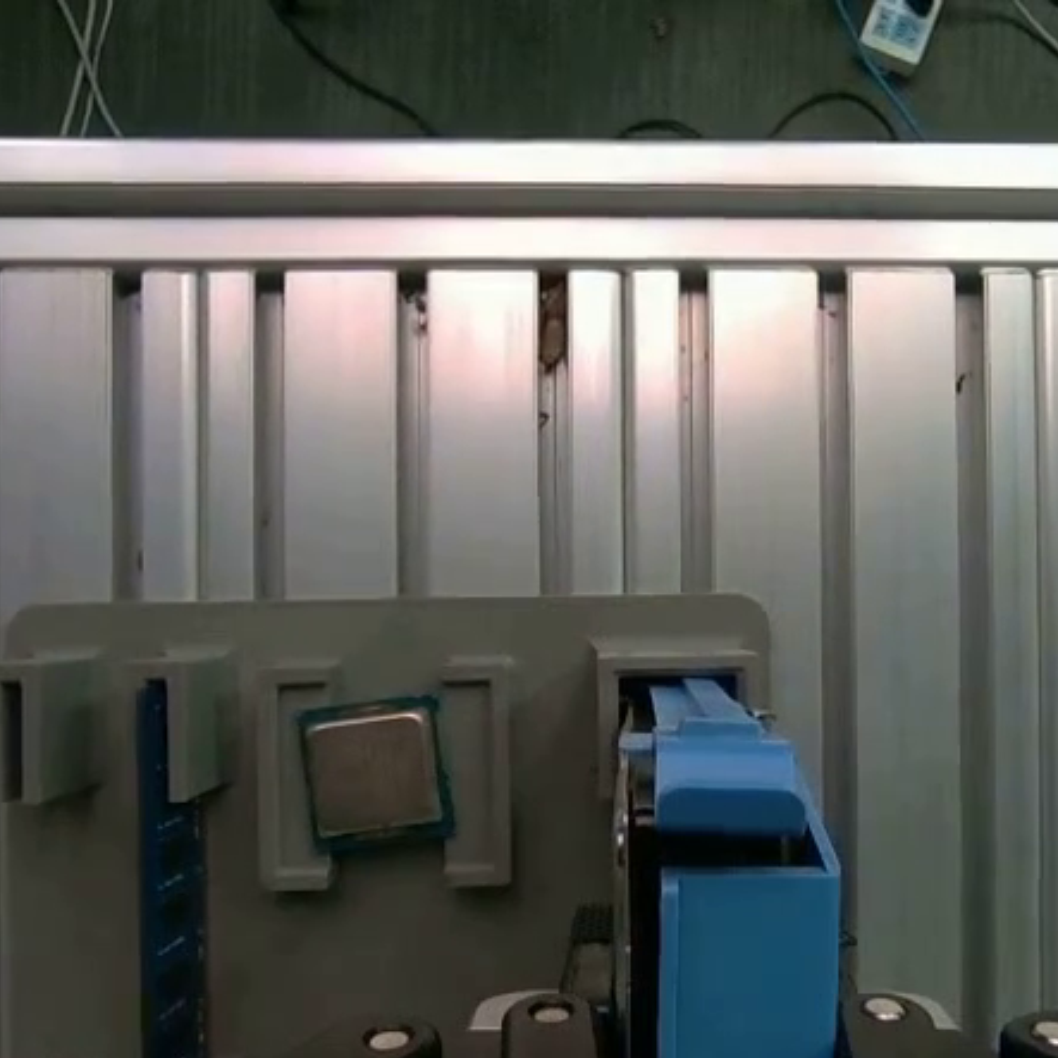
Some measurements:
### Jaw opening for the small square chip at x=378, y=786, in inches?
around 1.4 in

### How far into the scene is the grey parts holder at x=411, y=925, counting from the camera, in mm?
around 257 mm

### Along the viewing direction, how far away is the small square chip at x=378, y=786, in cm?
around 24.5 cm

